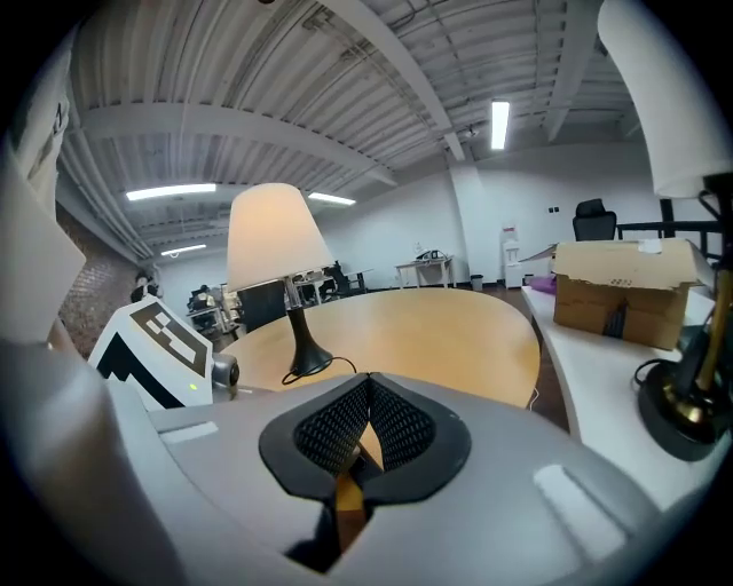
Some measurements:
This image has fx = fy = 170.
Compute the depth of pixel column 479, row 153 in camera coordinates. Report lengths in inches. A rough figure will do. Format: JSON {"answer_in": 103}
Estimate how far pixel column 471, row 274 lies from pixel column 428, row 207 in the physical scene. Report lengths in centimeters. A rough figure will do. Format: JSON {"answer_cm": 176}
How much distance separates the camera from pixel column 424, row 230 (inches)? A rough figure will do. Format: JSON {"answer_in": 150}
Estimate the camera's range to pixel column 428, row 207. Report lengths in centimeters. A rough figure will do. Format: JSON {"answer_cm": 361}
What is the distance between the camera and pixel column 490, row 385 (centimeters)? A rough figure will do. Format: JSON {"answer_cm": 20}
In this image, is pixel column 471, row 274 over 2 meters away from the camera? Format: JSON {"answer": true}
